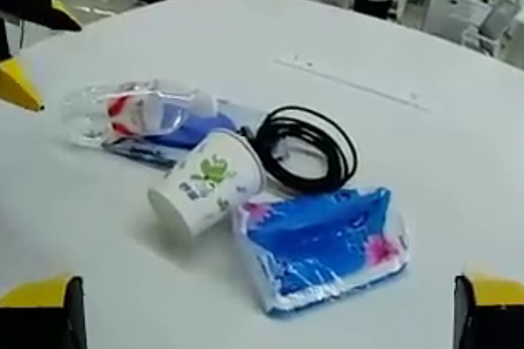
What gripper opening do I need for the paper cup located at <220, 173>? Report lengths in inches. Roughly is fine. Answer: Roughly 2 inches.
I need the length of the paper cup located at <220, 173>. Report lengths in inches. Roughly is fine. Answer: Roughly 4 inches.
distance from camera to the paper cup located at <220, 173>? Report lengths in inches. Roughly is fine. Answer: Roughly 11 inches.
